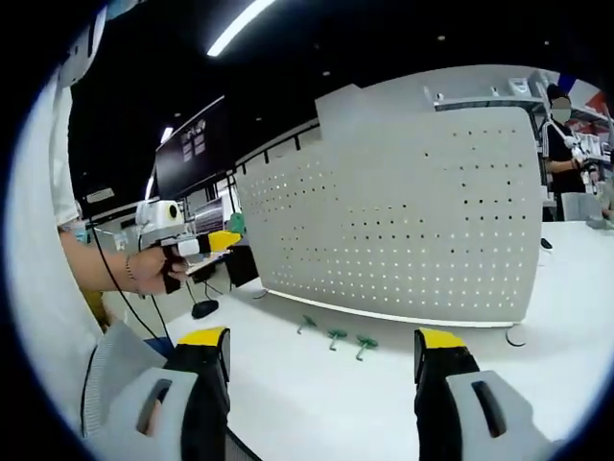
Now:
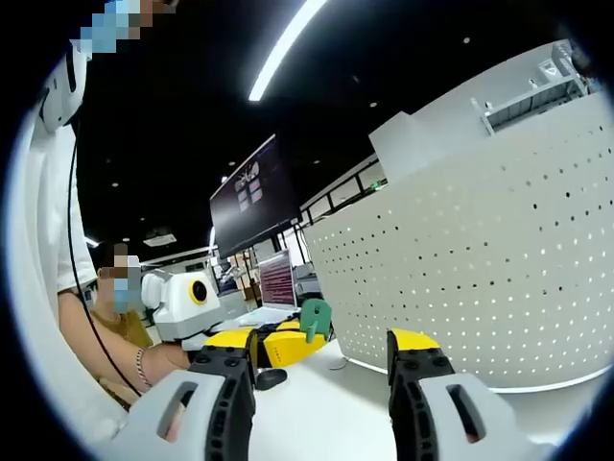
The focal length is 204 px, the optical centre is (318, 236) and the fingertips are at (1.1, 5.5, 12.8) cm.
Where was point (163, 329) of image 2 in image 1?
[148, 238]
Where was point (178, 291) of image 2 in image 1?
[161, 210]
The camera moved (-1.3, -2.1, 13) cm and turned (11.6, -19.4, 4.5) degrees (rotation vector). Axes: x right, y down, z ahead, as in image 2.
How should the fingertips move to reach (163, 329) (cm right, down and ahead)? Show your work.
Match in image 1: (148, 238)
Lens distortion: too large to triangulate
Depth ≈ 14.2 cm
Right of the camera ≈ -15.4 cm
Down from the camera ≈ 9.3 cm
Offset = (right, down, depth) - fingertips = (-15.4, 9.3, 14.2) - (1.1, 5.5, 12.8) = (-16.5, 3.8, 1.4) cm
Is that point where the fingertips would close? no
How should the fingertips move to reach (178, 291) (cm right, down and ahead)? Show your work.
Match in image 1: (161, 210)
Lens distortion: too large to triangulate
Depth ≈ 15.7 cm
Right of the camera ≈ -13.5 cm
Down from the camera ≈ 5.3 cm
Offset = (right, down, depth) - fingertips = (-13.5, 5.3, 15.7) - (1.1, 5.5, 12.8) = (-14.6, -0.2, 2.9) cm
Is that point where the fingertips would close? no
